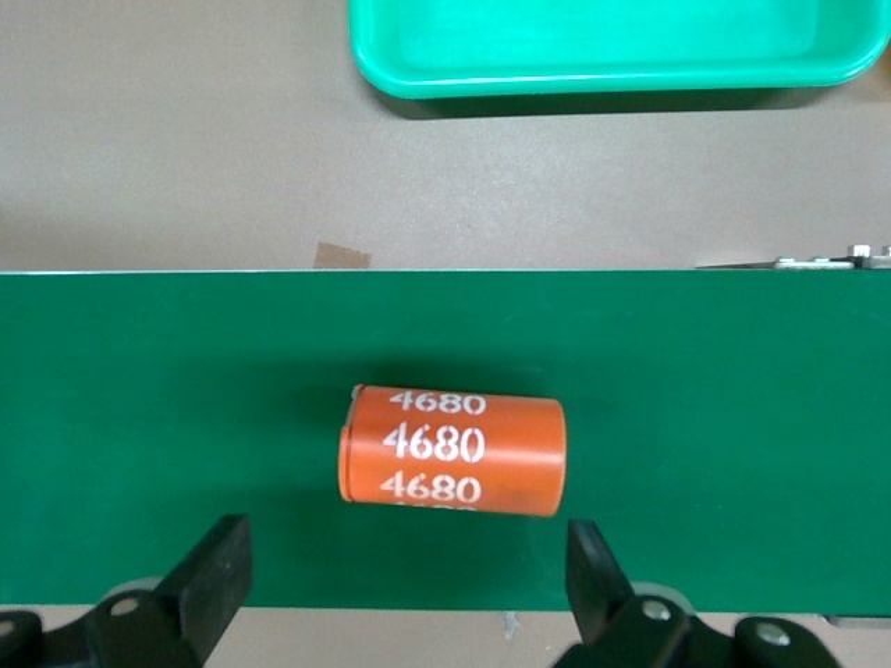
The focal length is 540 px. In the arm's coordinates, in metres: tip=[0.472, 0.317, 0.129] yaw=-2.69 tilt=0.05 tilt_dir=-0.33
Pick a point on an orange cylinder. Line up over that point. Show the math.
Orange cylinder: at (455, 451)
Where the gripper would land: (417, 513)
Error right in the picture ≈ 0.014 m
Error up in the picture ≈ 0.022 m
Picture right, in the arm's axes = (cos(yaw), sin(yaw)) = (cos(-2.69), sin(-2.69)) = (-0.900, -0.436)
Picture up, in the arm's axes = (-sin(yaw), cos(yaw)) = (0.436, -0.900)
Move = error right × picture right + error up × picture up = 0.014 × (-0.900, -0.436) + 0.022 × (0.436, -0.900) = (-0.003, -0.026) m
New position = tip + move = (0.472, 0.317) + (-0.003, -0.026) = (0.469, 0.291) m
Distance to move = √((-0.003)² + (-0.026)²) = 0.026 m
Lined up before moving (within 0.02 m)? 0.026 ≥ 0.02, so no
